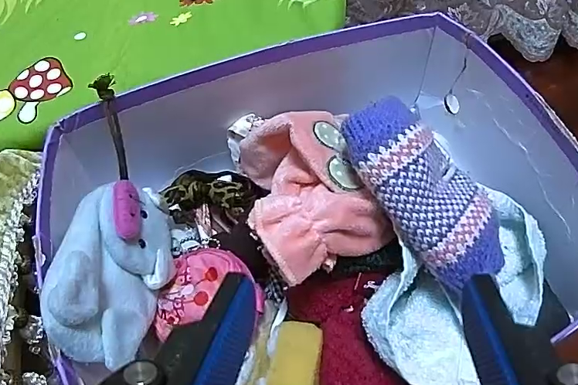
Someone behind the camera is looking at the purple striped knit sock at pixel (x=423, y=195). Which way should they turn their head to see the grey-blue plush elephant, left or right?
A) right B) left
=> B) left
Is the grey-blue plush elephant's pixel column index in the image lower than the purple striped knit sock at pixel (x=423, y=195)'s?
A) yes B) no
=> A) yes
